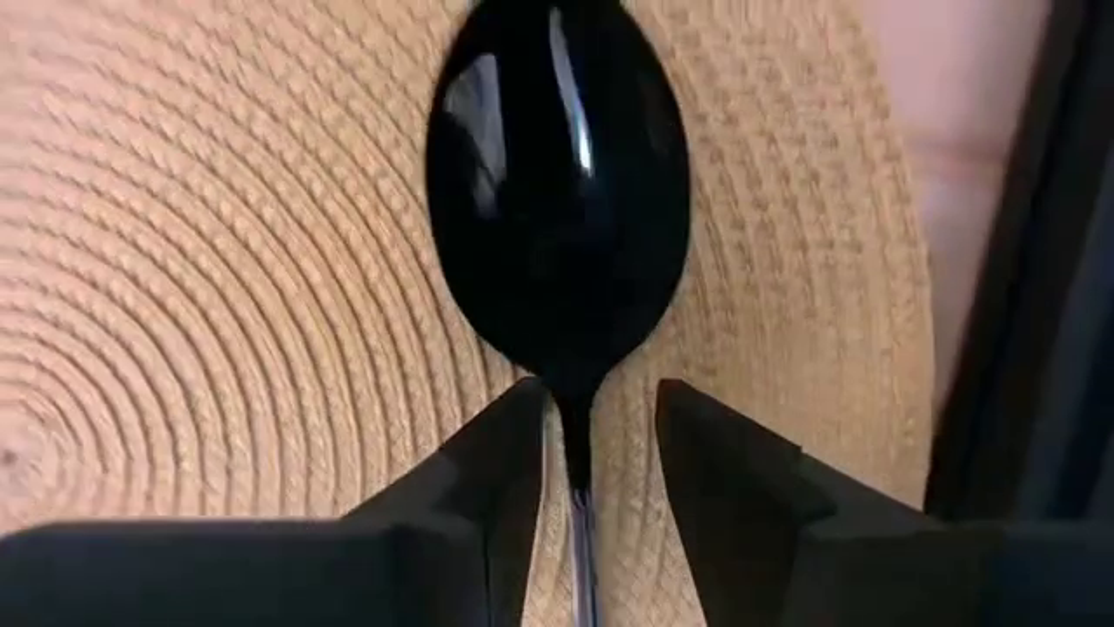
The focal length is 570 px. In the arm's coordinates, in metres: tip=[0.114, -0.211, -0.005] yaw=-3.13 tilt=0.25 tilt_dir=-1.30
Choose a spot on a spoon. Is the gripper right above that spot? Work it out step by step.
Spoon: at (554, 140)
Spot straight below the gripper: (603, 405)
Gap right in the picture ≈ -0.010 m
Gap up in the picture ≈ 0.050 m
Picture right, in the arm's axes = (cos(yaw), sin(yaw)) = (cos(-3.13), sin(-3.13)) = (-1.000, -0.012)
Picture up, in the arm's axes = (-sin(yaw), cos(yaw)) = (0.012, -1.000)
Move = gap right × picture right + gap up × picture up = -0.010 × (-1.000, -0.012) + 0.050 × (0.012, -1.000) = (0.011, -0.050) m
New position = tip + move = (0.114, -0.211) + (0.011, -0.050) = (0.125, -0.261) m
Distance to move = √(0.011² + (-0.050)²) = 0.051 m
Lined up (within 0.02 m)? 0.051 ≥ 0.02, so no
